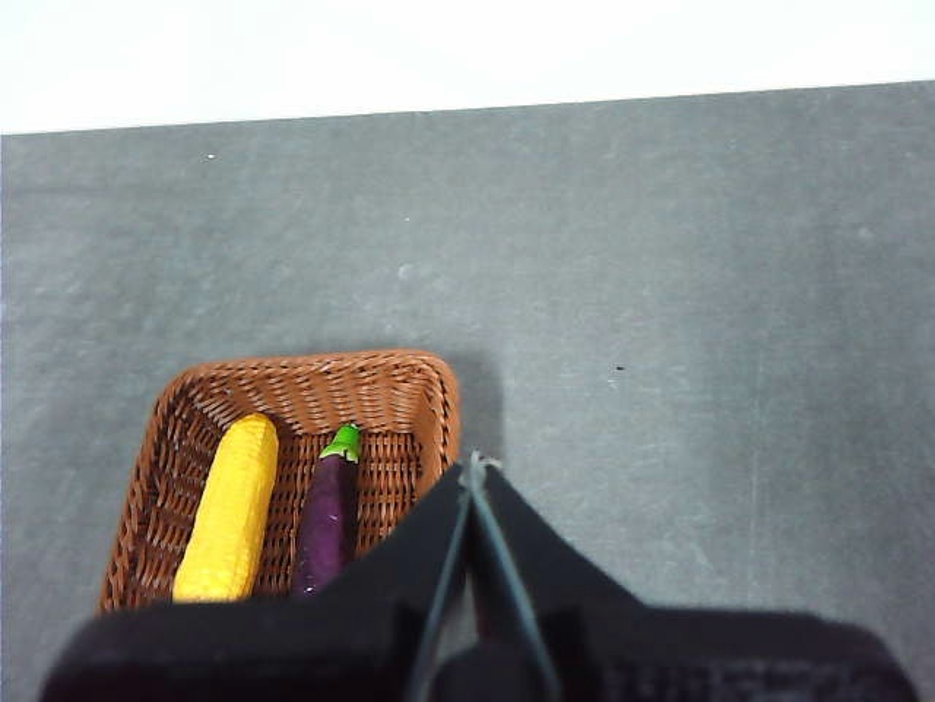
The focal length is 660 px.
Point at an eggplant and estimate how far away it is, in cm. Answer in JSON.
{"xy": [326, 541], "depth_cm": 37.3}
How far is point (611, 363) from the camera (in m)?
0.47
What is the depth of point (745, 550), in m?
0.40
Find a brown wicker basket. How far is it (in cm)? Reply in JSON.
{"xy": [398, 394], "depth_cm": 42.7}
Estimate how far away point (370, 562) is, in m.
0.09
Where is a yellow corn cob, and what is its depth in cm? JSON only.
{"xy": [219, 566], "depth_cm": 36.9}
